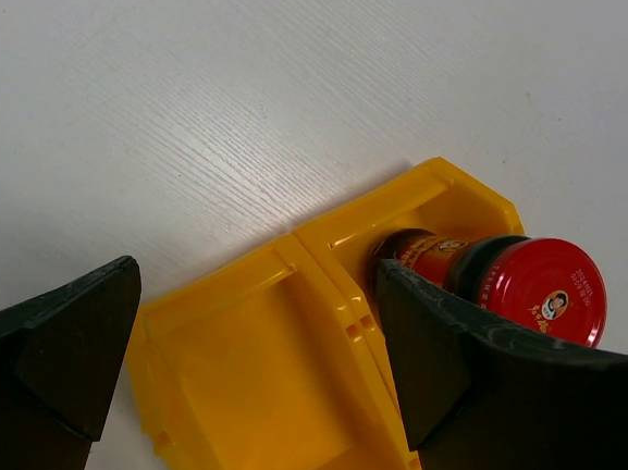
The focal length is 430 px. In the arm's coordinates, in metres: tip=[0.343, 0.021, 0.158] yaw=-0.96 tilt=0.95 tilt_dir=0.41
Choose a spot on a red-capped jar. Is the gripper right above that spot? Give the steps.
Red-capped jar: pixel (542, 283)
Going straight down, the gripper lands at: (205, 251)
Offset right in the image ≈ 0.133 m
Offset up in the image ≈ -0.010 m
Image right, in the arm's axes = (cos(yaw), sin(yaw)) = (cos(-0.96), sin(-0.96)) = (0.574, -0.819)
Image up, in the arm's axes = (-sin(yaw), cos(yaw)) = (0.819, 0.574)
Move = offset right × image right + offset up × image up = 0.133 × (0.574, -0.819) + (-0.010) × (0.819, 0.574) = (0.068, -0.115) m
Goal = tip + move = (0.343, 0.021) + (0.068, -0.115) = (0.411, -0.094) m
Distance to move = √(0.068² + (-0.115)²) = 0.134 m
Lined up (within 0.02 m)? 0.134 ≥ 0.02, so no
